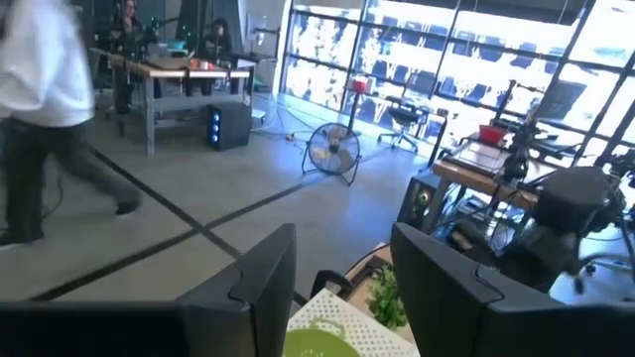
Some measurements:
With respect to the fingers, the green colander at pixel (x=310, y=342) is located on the left.
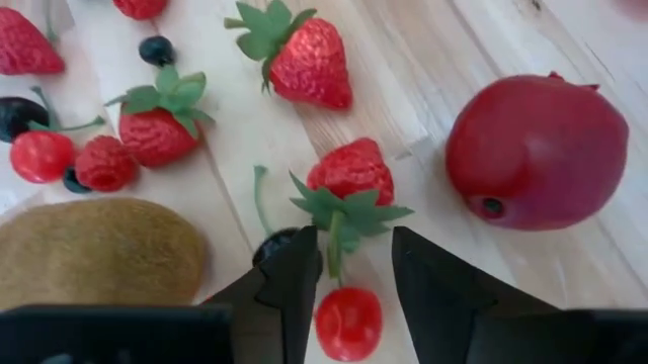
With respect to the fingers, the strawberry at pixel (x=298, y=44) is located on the left.
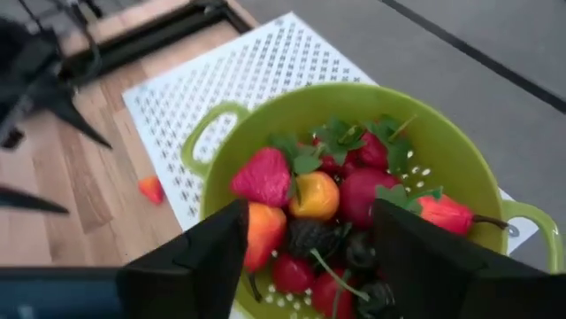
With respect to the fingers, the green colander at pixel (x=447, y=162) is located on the right.
